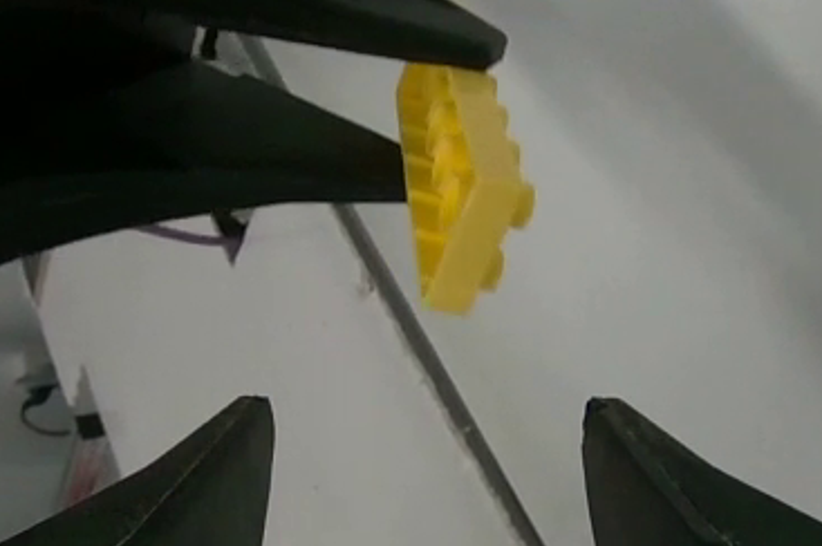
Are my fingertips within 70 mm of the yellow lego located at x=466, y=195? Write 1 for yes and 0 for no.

1

